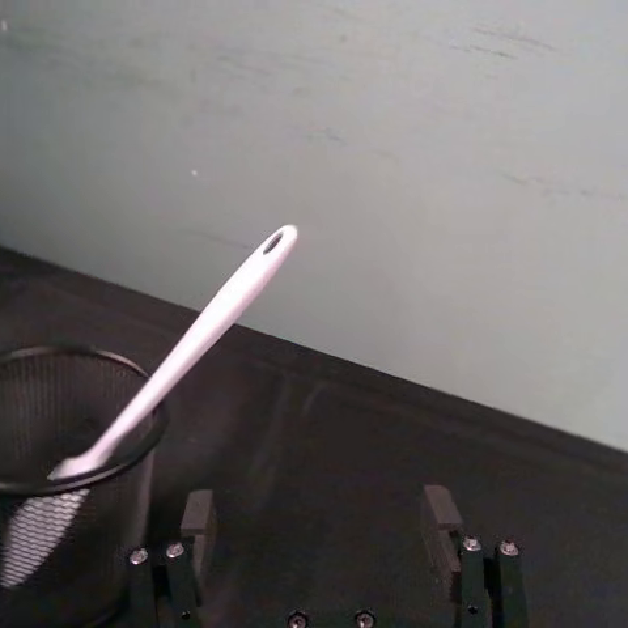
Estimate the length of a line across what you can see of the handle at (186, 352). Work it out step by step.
Physical size ~ 13.3 cm
Opposite edges: (90, 465), (295, 226)
Size in pixels = sqrt((295 - 90)**2 + (465 - 226)**2) = 315 px
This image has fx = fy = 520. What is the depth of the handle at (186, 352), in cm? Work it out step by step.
Depth = focal length * physical size / size in pixels = 520 * 13.3 / 315 = 22.0 cm
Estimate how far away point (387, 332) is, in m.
0.768
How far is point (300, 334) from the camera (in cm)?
81.5
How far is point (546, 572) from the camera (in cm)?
31.1
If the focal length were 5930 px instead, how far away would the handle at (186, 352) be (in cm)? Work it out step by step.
Depth = focal length * physical size / size in pixels = 5930 * 13.3 / 315 = 250.4 cm
